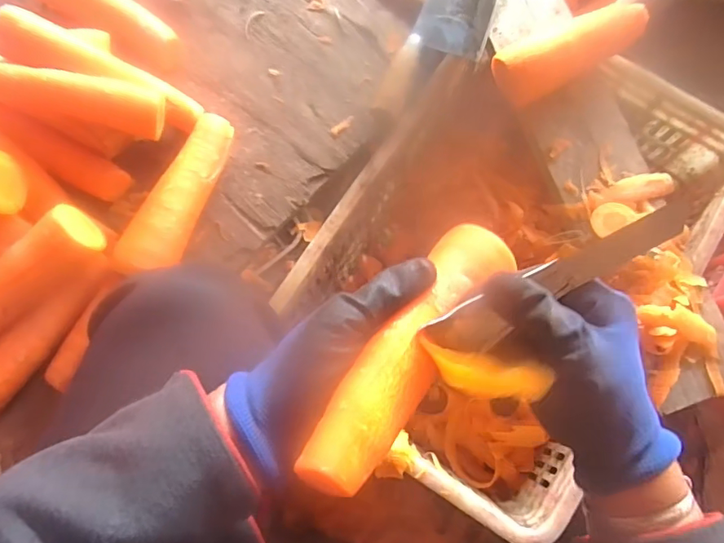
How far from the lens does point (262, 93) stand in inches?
21.52

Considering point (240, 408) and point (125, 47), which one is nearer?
point (240, 408)

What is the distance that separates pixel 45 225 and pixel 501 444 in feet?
1.654

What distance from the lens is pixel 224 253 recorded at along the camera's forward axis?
506mm

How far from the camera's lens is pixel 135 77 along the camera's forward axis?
1.589ft

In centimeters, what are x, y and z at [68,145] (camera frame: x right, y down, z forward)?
(-27.8, -11.9, 48.1)

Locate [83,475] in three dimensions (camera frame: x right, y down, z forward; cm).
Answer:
(-14.3, 10.6, 25.9)

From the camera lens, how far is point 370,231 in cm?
62.4

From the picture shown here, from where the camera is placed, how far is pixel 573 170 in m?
0.497

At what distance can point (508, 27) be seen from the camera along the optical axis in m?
0.537

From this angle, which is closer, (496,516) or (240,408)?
(240,408)

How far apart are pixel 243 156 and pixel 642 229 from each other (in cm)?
39.8

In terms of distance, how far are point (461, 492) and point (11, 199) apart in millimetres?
481

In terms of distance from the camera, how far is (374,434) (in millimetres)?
254

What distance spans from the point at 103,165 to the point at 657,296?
553 mm

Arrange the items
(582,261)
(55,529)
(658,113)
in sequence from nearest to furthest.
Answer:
(55,529) → (582,261) → (658,113)

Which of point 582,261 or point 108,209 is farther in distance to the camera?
point 108,209

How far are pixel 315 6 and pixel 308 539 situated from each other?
73.1 centimetres

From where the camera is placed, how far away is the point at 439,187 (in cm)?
62.5

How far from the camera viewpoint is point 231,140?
1.686 ft

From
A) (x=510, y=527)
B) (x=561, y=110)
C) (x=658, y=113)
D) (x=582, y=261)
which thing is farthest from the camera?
(x=658, y=113)

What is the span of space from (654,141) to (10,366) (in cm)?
74.2

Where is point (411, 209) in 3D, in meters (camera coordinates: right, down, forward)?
(0.066, -0.082, 0.640)
